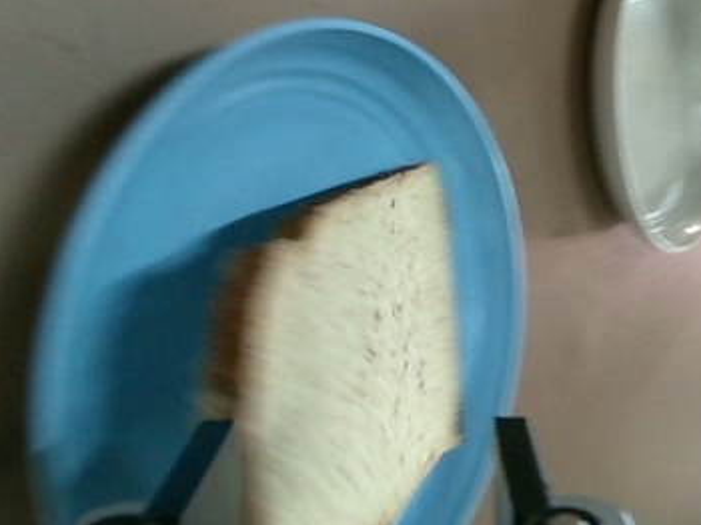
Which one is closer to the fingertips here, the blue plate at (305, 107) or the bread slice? the bread slice
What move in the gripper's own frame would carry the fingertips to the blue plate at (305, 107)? left 2.7 cm, up 7.3 cm, forward 9.9 cm
